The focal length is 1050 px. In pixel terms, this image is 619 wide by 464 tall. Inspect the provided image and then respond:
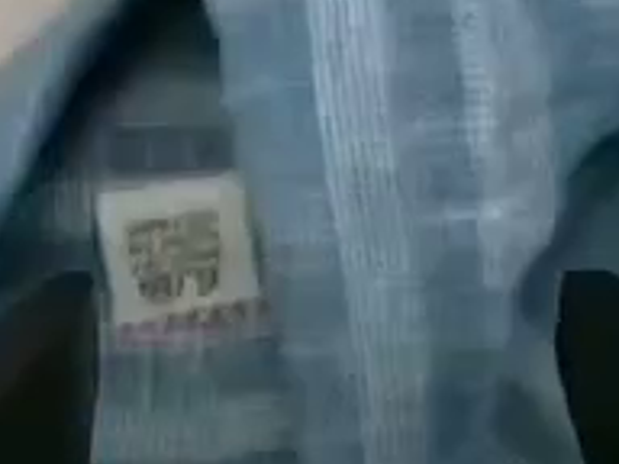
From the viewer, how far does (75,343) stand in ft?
0.303

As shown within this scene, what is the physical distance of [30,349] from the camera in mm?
84

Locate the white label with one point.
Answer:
[172, 252]

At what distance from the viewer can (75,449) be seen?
95 millimetres

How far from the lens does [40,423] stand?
83 millimetres
